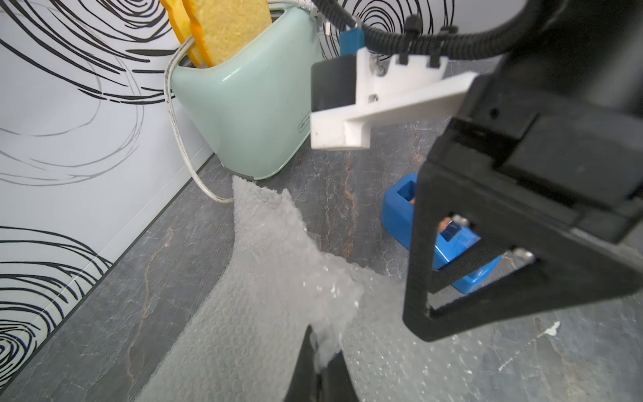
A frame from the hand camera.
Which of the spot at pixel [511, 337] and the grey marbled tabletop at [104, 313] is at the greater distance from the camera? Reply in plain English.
My answer is the grey marbled tabletop at [104, 313].
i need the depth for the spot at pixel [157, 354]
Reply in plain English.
0.256 m.
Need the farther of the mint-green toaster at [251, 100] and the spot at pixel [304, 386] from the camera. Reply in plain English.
The mint-green toaster at [251, 100], by depth.
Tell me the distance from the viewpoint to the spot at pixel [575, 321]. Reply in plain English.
It's about 0.193 m away.
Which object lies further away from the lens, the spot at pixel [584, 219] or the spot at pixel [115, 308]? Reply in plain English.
The farther one is the spot at pixel [115, 308].
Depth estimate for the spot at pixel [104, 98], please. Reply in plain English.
Its depth is about 0.325 m.
